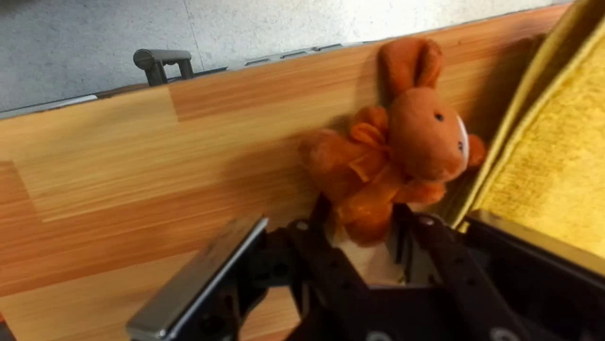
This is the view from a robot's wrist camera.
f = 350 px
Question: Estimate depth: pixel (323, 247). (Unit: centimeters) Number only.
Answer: 11.4

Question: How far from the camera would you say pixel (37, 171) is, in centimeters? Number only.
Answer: 14.7

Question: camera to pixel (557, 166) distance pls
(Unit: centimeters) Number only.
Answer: 16.1

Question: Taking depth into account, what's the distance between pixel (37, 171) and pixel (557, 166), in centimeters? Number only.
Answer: 23.1

